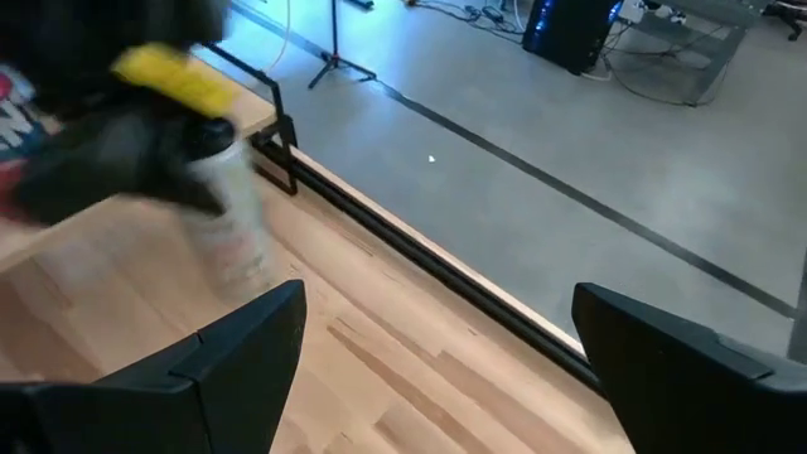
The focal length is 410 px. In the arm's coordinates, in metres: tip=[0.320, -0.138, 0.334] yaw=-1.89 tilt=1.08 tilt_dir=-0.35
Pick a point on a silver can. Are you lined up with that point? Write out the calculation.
Silver can: at (233, 233)
Spot straight below the gripper: below the image
Error right in the image ~ -0.132 m
Error up in the image ~ 0.132 m
Image right, in the arm's axes = (cos(yaw), sin(yaw)) = (cos(-1.89), sin(-1.89)) = (-0.314, -0.949)
Image up, in the arm's axes = (-sin(yaw), cos(yaw)) = (0.949, -0.314)
Move = error right * image right + error up * image up = -0.132 * (-0.314, -0.949) + 0.132 * (0.949, -0.314) = (0.167, 0.084) m
Goal = tip + move = (0.320, -0.138) + (0.167, 0.084) = (0.487, -0.054) m
Length of the move = sqrt(0.167**2 + 0.084**2) = 0.187 m
Lined up (within 0.02 m)? 0.187 >= 0.02, so no
